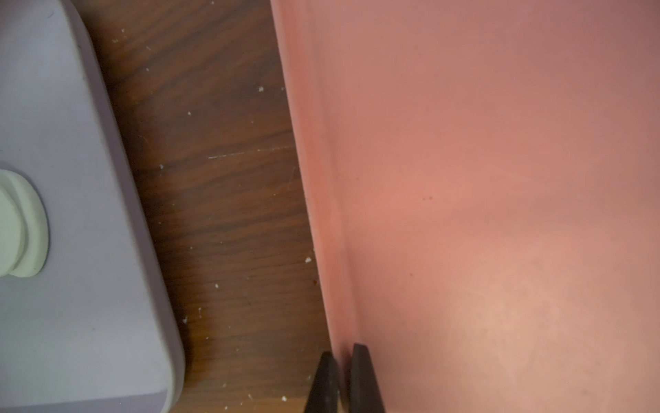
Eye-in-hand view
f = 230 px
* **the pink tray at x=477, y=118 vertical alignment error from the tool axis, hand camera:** Up 79 mm.
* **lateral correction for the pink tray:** Right 53 mm.
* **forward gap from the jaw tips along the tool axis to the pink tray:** 25 mm.
